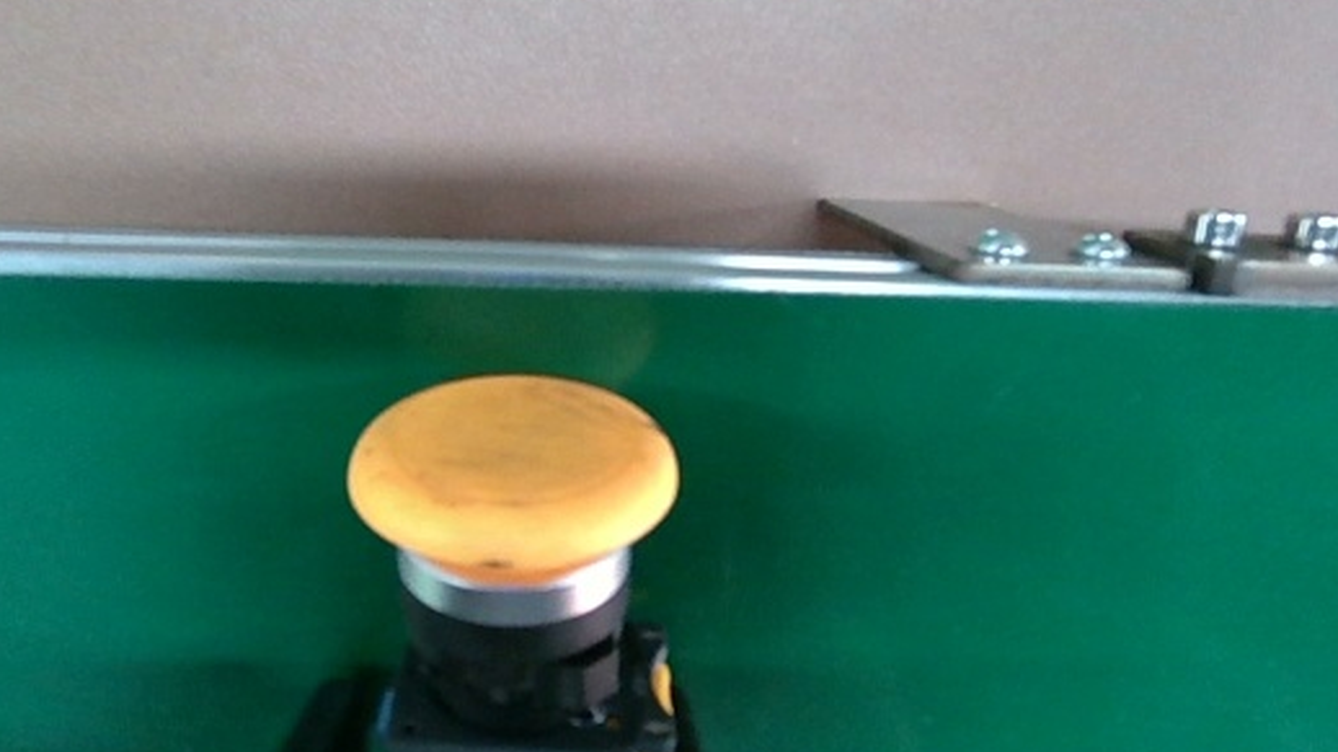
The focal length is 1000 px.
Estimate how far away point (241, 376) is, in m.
0.134
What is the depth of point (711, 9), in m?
0.187
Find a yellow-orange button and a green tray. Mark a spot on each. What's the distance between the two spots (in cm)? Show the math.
Yellow-orange button: pixel (510, 479), depth ≈ 11.9 cm
Green tray: pixel (1016, 574), depth ≈ 14.4 cm
Offset in the image plane ≈ 7.4 cm
Depth offset = 14.4 - 11.9 = 2.5 cm
Total distance = sqrt(offset in the image plane^2 + depth offset^2) = sqrt(7.4^2 + 2.5^2) = 7.8 cm
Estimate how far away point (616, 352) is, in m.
0.133
